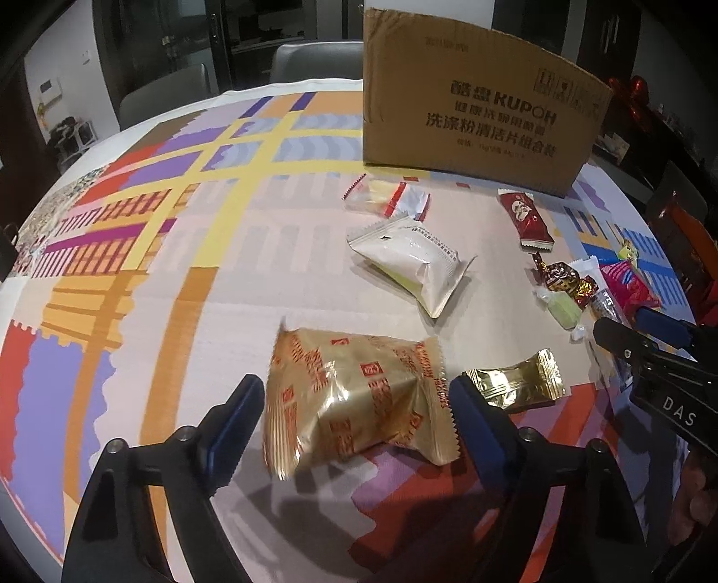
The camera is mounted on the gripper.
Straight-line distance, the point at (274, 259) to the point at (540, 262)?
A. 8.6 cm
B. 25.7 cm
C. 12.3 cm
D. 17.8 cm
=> D
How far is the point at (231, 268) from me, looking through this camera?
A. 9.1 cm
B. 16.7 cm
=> B
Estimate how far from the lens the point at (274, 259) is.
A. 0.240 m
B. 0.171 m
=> B
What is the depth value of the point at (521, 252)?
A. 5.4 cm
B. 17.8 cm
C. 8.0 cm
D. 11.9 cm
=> B
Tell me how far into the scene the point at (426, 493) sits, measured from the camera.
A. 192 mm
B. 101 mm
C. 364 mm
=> B
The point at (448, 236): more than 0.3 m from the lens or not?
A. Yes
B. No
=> B
